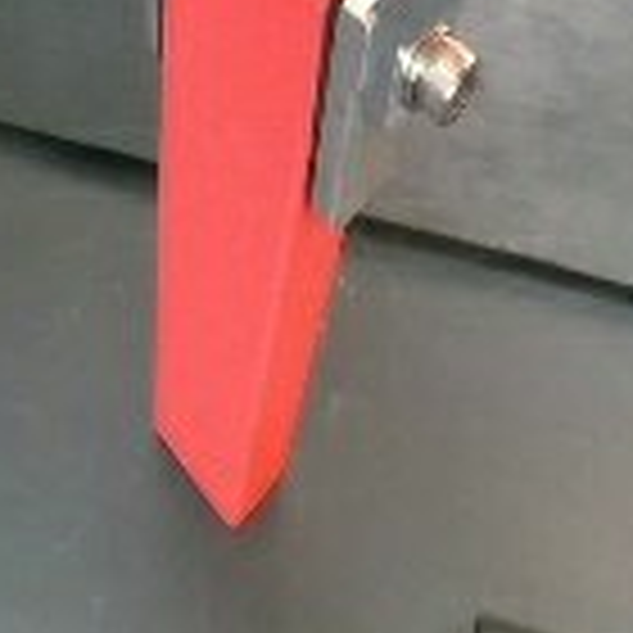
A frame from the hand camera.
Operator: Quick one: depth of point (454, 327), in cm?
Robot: Roughly 27.8 cm.
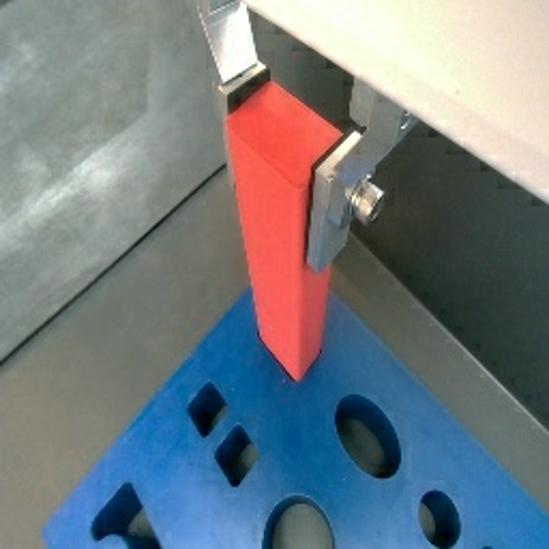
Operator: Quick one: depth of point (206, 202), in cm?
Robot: Roughly 37.8 cm.
